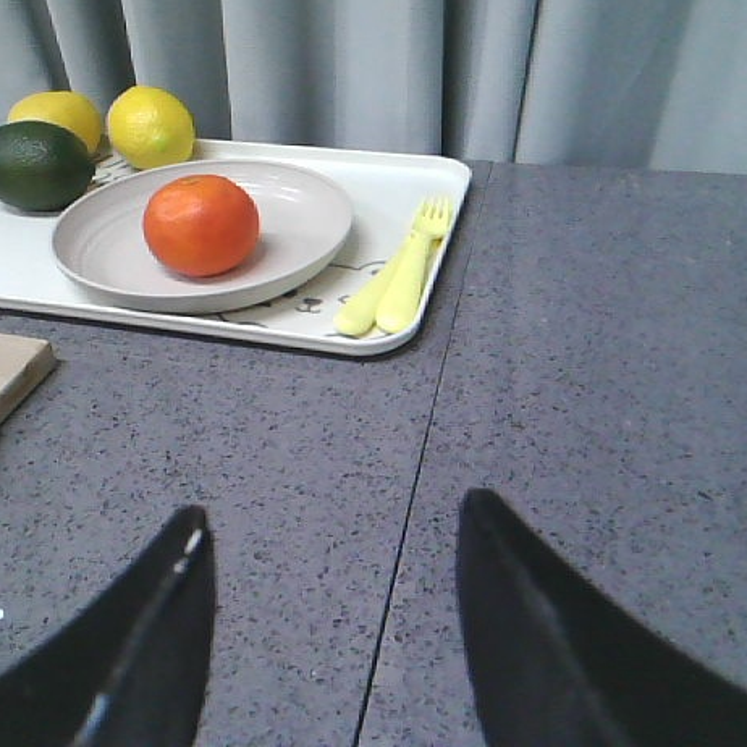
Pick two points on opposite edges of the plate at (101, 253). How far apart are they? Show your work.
Real size ≈ 19.5 cm
Edge pixels: (52, 245), (349, 228)
Size in pixels = √((349 - 52)² + (245 - 228)²) = 297 px
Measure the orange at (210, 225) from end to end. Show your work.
Real size ≈ 7.1 cm
Edge pixels: (143, 225), (259, 225)
Size in pixels = 259 - 143 = 116 px
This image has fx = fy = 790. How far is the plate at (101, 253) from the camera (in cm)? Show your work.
Distance = focal length × real size / size in pixels = 790 × 19.5 / 297 = 51.9 cm
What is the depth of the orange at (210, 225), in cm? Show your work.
Distance = focal length × real size / size in pixels = 790 × 7.1 / 116 = 48.4 cm
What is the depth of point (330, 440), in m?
0.39
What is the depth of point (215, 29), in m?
0.70
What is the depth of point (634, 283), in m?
0.50
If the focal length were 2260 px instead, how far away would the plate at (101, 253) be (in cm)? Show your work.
Distance = focal length × real size / size in pixels = 2260 × 19.5 / 297 = 148.4 cm
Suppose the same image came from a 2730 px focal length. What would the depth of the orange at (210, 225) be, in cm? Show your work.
Distance = focal length × real size / size in pixels = 2730 × 7.1 / 116 = 167.1 cm
